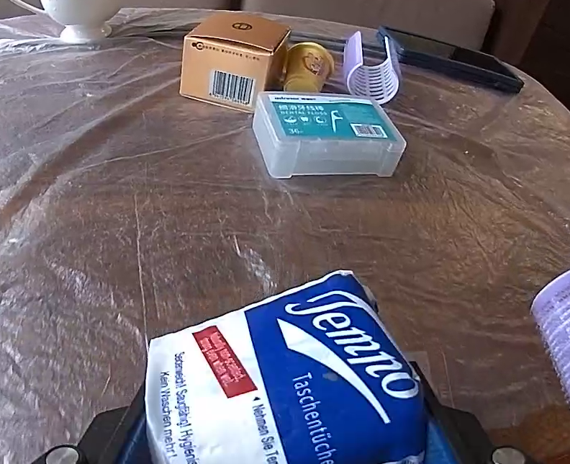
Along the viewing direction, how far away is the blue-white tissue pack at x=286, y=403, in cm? 8.8
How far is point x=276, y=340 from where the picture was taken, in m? 0.101
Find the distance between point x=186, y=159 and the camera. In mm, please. 234
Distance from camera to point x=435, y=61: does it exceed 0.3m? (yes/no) yes
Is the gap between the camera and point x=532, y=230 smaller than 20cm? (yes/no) no
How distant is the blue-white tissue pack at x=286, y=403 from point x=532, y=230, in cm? 23.6
